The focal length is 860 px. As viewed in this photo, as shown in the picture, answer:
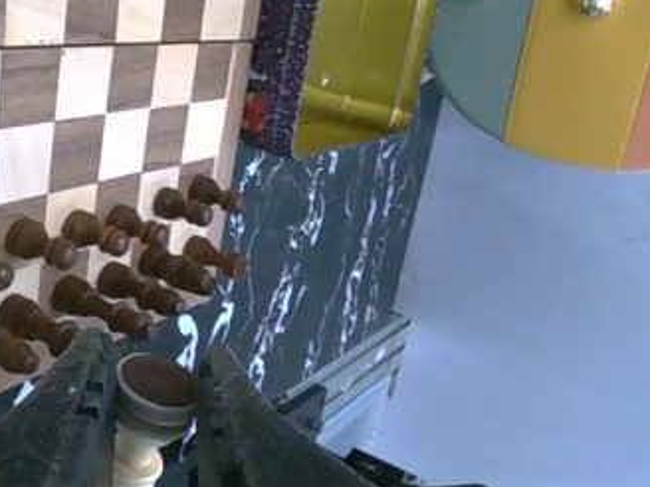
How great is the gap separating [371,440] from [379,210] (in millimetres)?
317

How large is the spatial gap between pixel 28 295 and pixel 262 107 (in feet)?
0.546

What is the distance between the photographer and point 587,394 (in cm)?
85.2

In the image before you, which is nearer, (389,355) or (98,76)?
(98,76)

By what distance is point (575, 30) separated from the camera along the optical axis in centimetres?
60.0

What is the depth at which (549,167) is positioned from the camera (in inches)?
32.14

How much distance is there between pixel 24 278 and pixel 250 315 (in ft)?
0.897

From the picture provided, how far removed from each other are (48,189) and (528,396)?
2.130 ft

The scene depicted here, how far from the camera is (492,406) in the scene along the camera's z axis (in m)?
0.896

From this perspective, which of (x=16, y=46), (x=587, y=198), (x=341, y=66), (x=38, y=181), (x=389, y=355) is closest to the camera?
(x=16, y=46)

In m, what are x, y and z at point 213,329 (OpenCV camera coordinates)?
(-0.073, 0.055, 0.546)

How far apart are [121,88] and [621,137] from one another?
1.266 ft

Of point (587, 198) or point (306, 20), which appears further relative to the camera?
point (587, 198)

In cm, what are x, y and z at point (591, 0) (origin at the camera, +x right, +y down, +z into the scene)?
(16.6, -15.5, 58.4)

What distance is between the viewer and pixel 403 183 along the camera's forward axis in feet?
2.603

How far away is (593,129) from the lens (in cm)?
62.3

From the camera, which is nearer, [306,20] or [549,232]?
[306,20]

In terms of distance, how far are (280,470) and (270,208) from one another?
0.489 metres

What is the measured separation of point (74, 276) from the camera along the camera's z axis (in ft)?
1.181

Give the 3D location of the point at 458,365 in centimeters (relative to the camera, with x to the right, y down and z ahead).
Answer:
(13.0, 12.3, 90.2)

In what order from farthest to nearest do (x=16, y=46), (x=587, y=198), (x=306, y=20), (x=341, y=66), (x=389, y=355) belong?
(x=389, y=355), (x=587, y=198), (x=341, y=66), (x=306, y=20), (x=16, y=46)

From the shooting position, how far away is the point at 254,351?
2.029ft

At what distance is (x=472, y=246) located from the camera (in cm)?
86.6
